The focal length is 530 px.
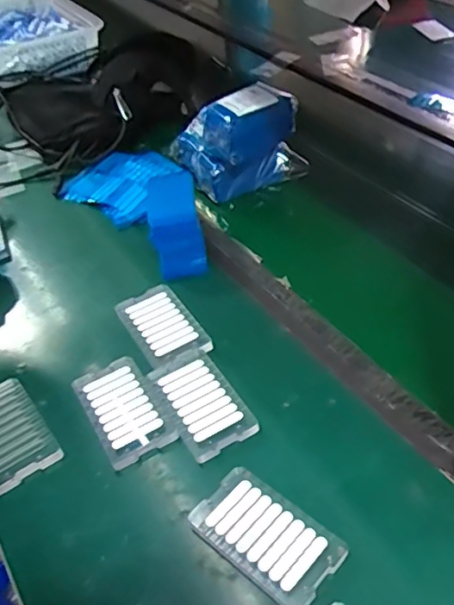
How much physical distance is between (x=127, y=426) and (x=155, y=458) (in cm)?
4.3

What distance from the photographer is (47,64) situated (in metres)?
1.19

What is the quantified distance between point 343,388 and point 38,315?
38.9 centimetres

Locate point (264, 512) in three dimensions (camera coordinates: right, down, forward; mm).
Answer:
(31, 175, 422)

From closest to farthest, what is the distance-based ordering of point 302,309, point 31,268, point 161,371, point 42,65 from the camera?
point 161,371
point 302,309
point 31,268
point 42,65

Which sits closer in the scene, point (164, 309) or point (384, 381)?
point (384, 381)

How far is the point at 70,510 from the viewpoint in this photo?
0.47m

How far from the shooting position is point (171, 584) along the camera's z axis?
403 millimetres

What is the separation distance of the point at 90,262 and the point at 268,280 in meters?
0.26

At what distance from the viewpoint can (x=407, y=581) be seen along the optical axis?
37.5 cm

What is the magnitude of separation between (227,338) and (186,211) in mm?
176

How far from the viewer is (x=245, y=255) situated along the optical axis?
0.72 m

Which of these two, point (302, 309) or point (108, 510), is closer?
point (108, 510)

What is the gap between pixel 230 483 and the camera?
0.45 m

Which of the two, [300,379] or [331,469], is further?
[300,379]

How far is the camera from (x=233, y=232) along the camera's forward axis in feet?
2.67

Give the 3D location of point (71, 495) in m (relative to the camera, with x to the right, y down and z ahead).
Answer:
(-0.142, 0.177, 0.480)

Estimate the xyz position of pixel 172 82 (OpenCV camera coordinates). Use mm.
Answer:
(-97, -406, 1107)

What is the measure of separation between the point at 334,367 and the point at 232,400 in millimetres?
114

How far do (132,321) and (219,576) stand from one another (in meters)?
0.32

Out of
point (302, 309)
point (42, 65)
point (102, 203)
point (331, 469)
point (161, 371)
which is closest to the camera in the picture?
point (331, 469)

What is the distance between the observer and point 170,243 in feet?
2.26

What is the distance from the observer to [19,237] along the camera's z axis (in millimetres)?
811
